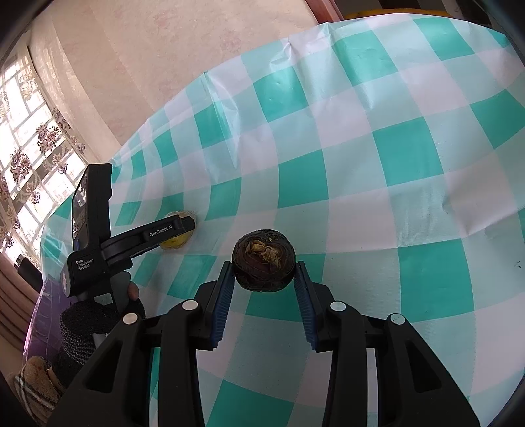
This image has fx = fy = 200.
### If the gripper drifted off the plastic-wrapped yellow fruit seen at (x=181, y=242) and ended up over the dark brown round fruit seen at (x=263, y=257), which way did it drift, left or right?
right

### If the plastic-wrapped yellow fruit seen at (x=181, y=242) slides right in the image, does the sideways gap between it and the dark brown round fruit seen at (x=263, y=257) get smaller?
yes

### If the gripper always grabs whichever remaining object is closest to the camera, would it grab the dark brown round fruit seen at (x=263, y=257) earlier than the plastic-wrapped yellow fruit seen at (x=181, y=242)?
yes

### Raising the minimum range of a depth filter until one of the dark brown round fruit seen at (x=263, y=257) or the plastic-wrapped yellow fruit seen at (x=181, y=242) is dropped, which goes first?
the dark brown round fruit

